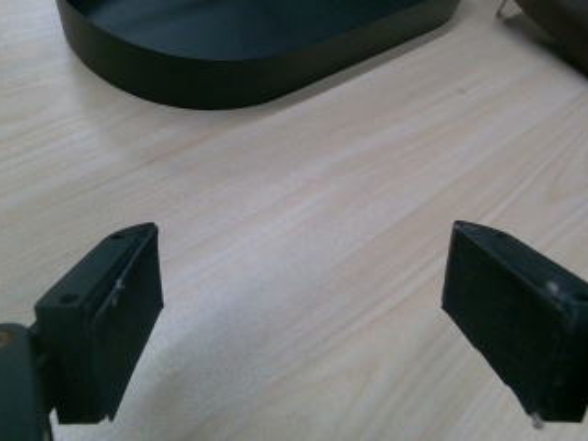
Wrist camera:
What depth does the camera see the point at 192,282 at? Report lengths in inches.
5.9 in.
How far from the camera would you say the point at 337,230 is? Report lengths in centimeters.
17.5 cm.
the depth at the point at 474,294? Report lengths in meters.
0.089 m.
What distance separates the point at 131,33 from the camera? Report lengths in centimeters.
20.9 cm.
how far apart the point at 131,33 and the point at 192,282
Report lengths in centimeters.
14.7 cm.
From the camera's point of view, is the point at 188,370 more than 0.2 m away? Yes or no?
No.
